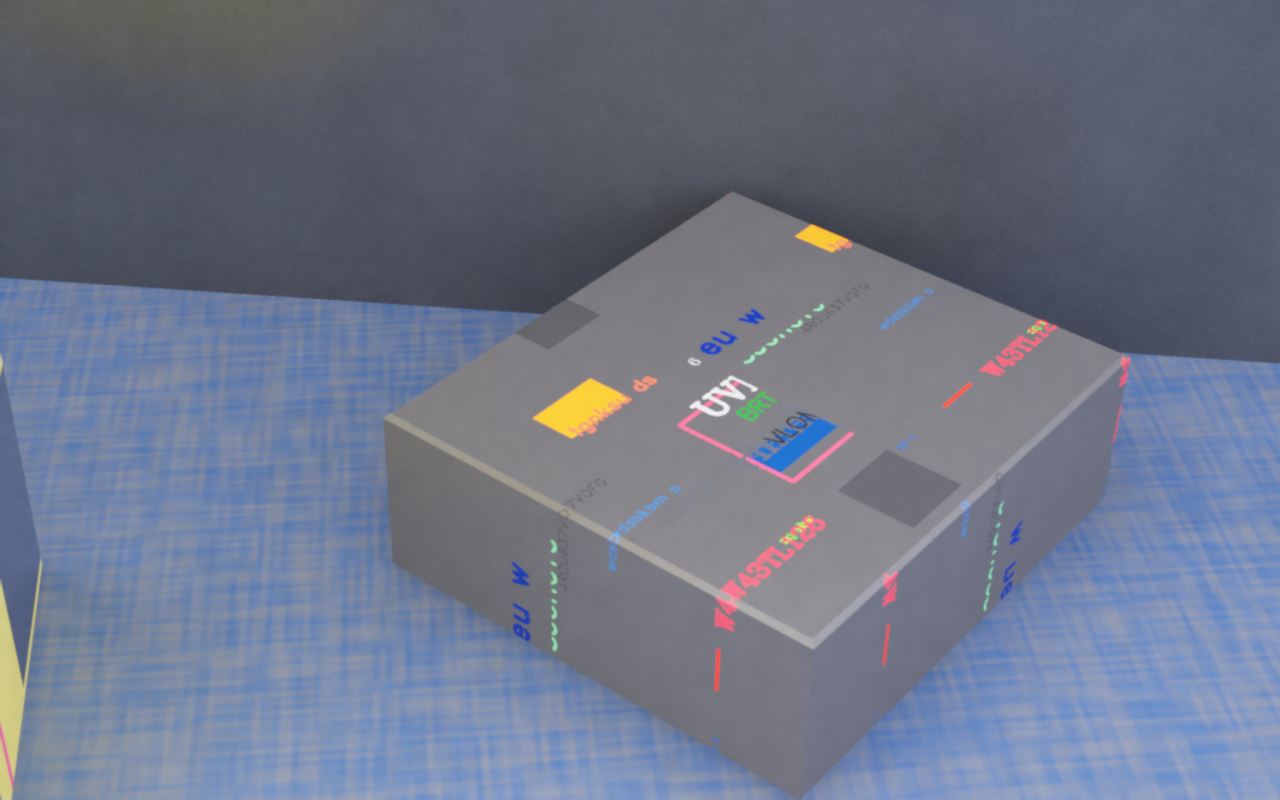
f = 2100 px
In camera coordinates, the box at x=754, y=479 has a depth of 29.8 cm.
The depth of the spot at x=430, y=151 is 36.5 cm.
Seen from the camera, the spot at x=772, y=440 lies at a depth of 30.5 cm.
The distance of the box at x=754, y=479 from the spot at x=430, y=151 is about 10.2 cm.
The distance from the camera to the spot at x=335, y=646 is 31.1 cm.
The spot at x=772, y=440 lies at a distance from the spot at x=1145, y=28 of about 9.7 cm.
The spot at x=693, y=204 and the spot at x=335, y=646 are 10.5 cm apart.
